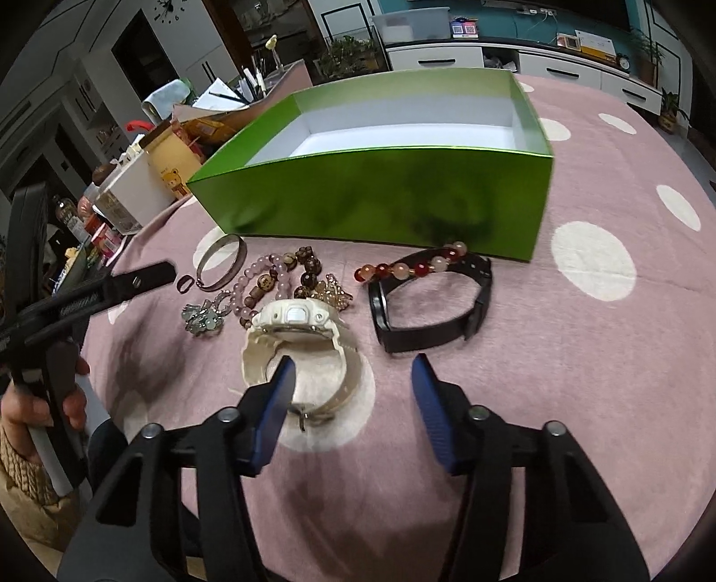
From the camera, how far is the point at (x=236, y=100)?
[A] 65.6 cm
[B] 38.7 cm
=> B
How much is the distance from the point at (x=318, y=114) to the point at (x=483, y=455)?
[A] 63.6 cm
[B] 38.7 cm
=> B
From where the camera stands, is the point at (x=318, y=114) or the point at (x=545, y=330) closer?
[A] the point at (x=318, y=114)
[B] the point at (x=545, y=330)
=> B
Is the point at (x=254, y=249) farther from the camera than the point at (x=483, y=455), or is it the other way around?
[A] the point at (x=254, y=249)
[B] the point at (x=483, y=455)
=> A
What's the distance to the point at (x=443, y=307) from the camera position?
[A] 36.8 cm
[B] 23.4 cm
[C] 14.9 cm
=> C
